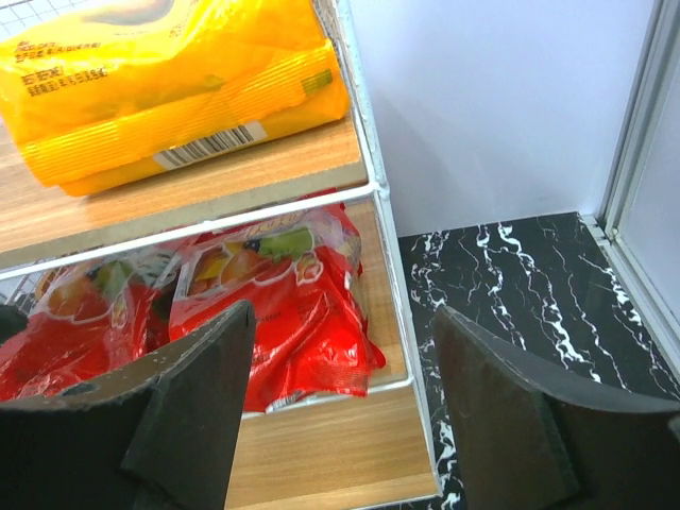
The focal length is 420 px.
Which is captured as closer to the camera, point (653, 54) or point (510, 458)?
point (510, 458)

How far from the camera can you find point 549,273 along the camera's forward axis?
600 mm

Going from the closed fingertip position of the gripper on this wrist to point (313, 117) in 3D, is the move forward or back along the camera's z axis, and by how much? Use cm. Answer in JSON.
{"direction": "forward", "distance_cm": 2.3}

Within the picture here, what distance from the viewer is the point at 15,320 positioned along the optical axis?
185 millimetres

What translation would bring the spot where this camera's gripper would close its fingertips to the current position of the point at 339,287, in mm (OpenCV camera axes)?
(-1, -3, 92)

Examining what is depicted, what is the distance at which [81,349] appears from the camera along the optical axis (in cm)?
27.3

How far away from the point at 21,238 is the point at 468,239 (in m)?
0.612

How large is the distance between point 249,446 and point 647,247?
592 millimetres

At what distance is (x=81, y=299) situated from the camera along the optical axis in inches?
11.69

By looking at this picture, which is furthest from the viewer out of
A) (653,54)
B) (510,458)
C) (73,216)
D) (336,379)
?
(653,54)

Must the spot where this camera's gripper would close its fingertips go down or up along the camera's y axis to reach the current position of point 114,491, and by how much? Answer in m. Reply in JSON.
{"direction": "down", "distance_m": 0.017}

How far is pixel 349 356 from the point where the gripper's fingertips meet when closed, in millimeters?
85

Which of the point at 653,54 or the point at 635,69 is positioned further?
the point at 635,69

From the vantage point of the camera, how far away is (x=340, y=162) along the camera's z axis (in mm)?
159

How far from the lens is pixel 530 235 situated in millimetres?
660

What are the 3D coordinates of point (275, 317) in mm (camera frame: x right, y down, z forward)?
(-41, 34, 247)

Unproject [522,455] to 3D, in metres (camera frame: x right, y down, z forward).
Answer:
(0.032, 0.035, 0.074)

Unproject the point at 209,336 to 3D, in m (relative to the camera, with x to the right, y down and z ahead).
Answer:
(-0.035, 0.020, 0.108)

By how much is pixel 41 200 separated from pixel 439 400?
452 mm

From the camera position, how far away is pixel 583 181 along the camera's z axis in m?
0.638

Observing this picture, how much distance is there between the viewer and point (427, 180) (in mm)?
645

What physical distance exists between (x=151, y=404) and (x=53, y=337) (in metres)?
0.268

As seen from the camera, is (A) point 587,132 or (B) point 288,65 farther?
(A) point 587,132

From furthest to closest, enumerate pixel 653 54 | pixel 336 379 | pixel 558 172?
pixel 558 172
pixel 653 54
pixel 336 379

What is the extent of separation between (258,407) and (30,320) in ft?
0.619

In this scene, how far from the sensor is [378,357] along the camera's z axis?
0.817ft

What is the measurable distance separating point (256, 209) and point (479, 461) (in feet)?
0.405
